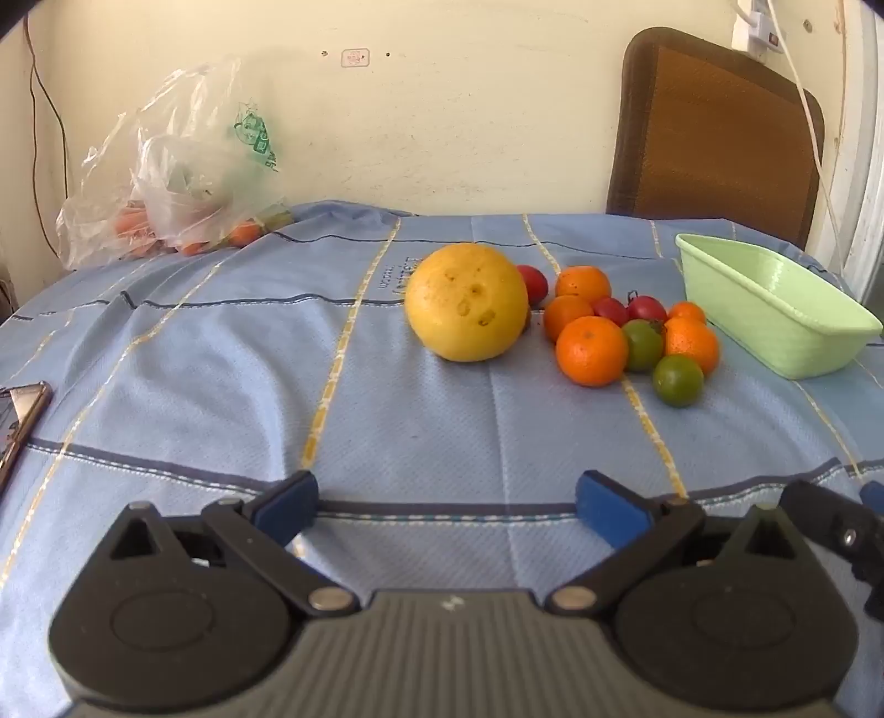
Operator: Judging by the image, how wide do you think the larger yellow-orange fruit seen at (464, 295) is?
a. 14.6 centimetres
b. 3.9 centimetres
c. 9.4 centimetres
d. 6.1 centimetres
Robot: d.
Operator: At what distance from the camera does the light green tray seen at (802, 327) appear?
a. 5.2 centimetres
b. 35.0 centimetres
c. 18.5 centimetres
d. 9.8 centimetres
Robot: c.
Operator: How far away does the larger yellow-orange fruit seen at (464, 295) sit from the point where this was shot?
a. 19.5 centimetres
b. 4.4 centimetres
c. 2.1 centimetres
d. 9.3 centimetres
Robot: a.
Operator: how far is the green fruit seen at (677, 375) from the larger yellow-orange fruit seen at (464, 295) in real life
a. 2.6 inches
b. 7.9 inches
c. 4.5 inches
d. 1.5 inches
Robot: c.
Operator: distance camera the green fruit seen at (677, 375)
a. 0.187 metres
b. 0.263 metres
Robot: a.
